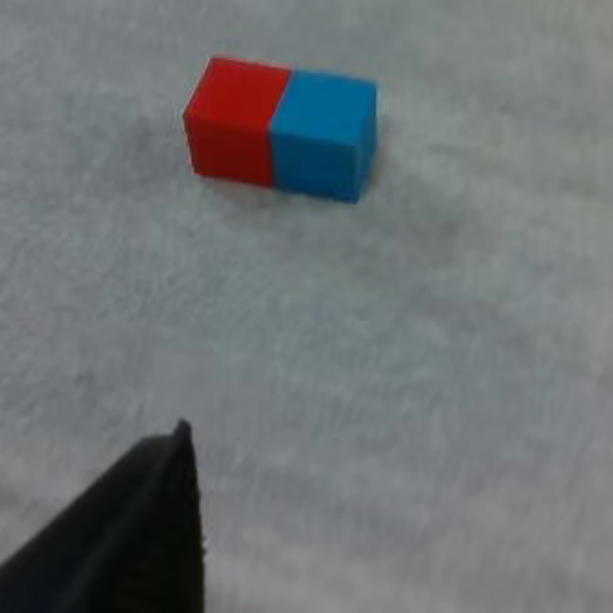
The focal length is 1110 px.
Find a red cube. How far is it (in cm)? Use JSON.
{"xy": [236, 97], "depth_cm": 49.9}
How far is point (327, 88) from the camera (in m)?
0.504
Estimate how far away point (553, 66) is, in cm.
57.4
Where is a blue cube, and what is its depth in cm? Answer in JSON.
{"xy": [325, 115], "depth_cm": 49.3}
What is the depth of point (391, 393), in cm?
45.0
